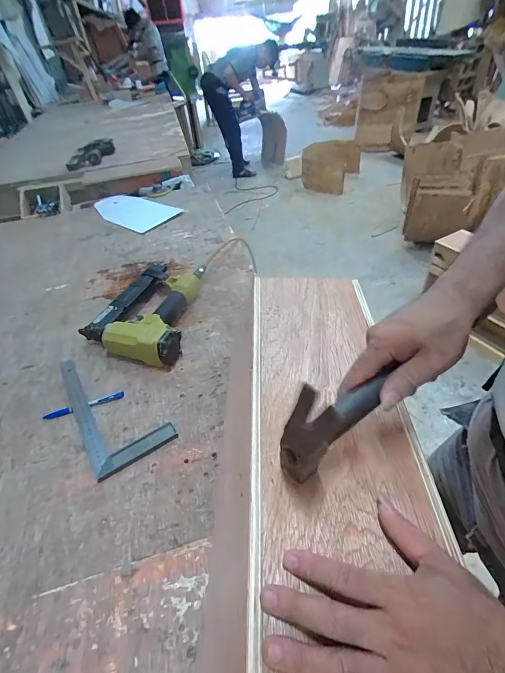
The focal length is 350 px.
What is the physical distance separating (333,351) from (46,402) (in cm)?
53.9

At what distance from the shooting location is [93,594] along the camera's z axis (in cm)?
43.0

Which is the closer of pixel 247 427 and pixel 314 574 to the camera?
pixel 314 574

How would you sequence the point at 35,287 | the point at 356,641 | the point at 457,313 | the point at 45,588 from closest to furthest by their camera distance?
the point at 356,641, the point at 457,313, the point at 45,588, the point at 35,287

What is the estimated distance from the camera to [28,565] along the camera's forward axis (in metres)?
0.46

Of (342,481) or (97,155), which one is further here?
(97,155)

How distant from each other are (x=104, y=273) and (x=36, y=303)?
0.18 m

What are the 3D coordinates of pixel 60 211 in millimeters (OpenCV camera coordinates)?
(-722, -470, 1308)

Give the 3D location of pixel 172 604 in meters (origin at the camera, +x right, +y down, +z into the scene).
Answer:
(-0.096, 0.320, 0.416)

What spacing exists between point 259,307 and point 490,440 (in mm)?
322

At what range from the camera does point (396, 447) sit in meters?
0.37

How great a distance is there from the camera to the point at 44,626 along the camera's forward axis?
41.1cm

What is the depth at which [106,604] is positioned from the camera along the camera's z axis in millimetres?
421

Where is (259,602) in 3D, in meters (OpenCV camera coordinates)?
(0.005, 0.200, 0.262)

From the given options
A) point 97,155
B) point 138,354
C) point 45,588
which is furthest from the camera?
point 97,155

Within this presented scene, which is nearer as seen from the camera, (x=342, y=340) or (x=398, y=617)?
(x=398, y=617)

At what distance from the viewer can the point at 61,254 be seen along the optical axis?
105.7 cm

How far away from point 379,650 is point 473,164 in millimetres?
2316

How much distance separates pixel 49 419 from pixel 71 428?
5.2 cm

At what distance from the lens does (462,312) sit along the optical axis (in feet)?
1.00

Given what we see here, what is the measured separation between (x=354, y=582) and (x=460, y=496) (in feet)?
1.12

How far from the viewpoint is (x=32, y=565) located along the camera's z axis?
1.495 feet

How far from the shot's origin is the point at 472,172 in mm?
1865
